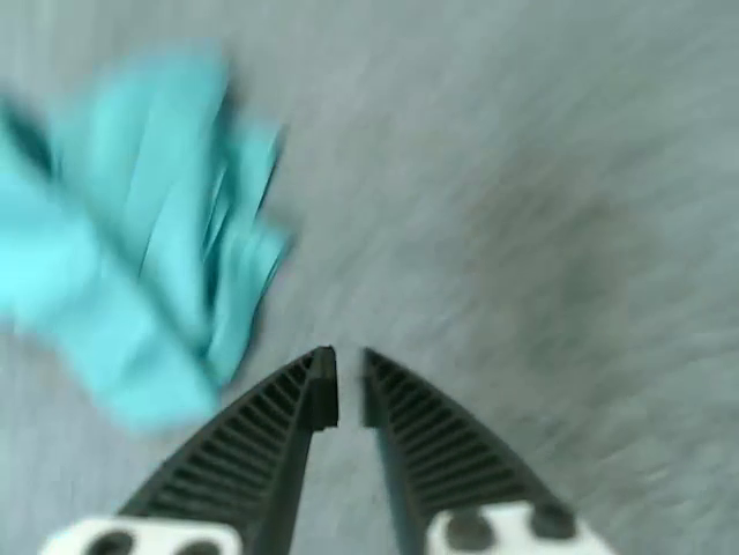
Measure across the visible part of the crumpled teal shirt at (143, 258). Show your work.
Physical span ≈ 19.9 cm
Opposite edges: (143, 59), (143, 427)
Apparent span = 427 - 59 = 368 px
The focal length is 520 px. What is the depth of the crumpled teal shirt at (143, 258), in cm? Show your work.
Distance from the camera = focal length · physical span / apparent span = 520 · 19.9 / 368 = 28.1 cm
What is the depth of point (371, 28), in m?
0.294
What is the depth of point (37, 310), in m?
0.274
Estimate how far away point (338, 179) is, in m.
0.285
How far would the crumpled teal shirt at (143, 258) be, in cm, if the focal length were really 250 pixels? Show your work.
Distance from the camera = focal length · physical span / apparent span = 250 · 19.9 / 368 = 13.5 cm
